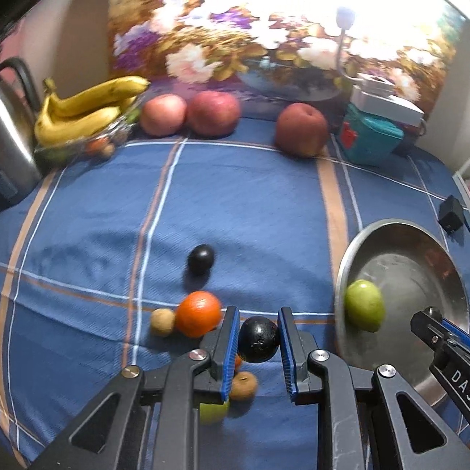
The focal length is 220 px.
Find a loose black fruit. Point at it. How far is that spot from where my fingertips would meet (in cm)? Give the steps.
Where the fingertips would meet: at (255, 311), depth ≈ 13.1 cm
Loose black fruit: at (201, 259), depth ≈ 18.6 cm
Ahead = object depth − fingertip depth = 18.6 − 13.1 = 5.5 cm
Right of the fingertips ≈ -4.6 cm
Down from the fingertips ≈ -3.0 cm
Distance = √(ahead² + right² + down²) = √(5.5² + (-4.6)² + (-3.0)²) = 7.8 cm
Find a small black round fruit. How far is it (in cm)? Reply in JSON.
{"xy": [257, 343], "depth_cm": 10.0}
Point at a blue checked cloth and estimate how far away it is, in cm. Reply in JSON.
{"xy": [106, 224], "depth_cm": 20.7}
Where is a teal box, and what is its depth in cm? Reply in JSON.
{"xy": [369, 138], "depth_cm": 25.6}
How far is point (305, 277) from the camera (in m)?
0.21
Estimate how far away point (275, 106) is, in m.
0.30
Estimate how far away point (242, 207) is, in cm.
23.5
